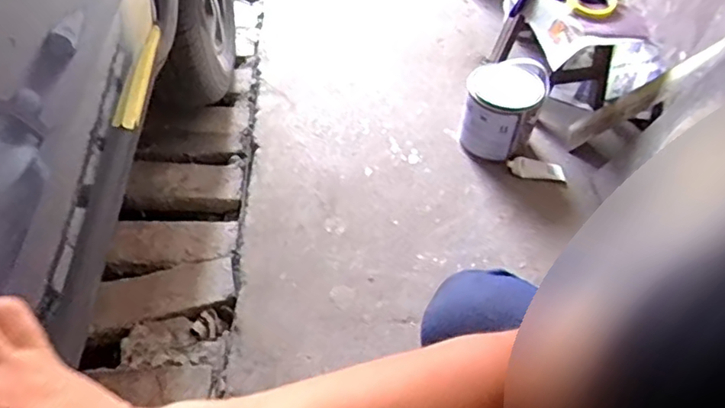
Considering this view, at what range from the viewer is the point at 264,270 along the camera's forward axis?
1123 millimetres

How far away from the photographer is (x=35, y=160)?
1314mm

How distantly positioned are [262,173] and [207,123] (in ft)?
1.081

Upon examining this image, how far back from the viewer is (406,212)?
1.245 meters

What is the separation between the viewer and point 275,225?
3.970ft

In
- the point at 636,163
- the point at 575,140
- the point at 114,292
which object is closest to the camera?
the point at 114,292

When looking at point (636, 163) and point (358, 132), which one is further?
point (358, 132)

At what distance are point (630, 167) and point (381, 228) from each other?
547mm

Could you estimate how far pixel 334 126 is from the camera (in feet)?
4.676

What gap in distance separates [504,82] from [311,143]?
1.512 feet

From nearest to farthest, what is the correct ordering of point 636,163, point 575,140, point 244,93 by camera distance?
1. point 636,163
2. point 575,140
3. point 244,93

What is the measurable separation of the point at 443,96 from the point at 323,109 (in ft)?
1.119

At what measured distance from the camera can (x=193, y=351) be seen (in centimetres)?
105.2

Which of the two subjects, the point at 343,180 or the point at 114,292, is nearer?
the point at 114,292

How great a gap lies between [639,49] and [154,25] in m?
1.195

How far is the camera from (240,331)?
1037mm

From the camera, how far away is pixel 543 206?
50.15 inches

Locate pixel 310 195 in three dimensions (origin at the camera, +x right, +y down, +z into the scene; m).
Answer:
(-0.113, -0.019, 1.273)

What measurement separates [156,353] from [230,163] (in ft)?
1.722

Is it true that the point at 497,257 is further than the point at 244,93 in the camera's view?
No

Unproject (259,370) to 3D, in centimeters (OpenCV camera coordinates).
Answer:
(-17.2, 27.8, 98.3)

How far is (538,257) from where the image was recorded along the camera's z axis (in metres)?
1.168

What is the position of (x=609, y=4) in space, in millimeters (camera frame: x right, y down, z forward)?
(555, -447, 1320)
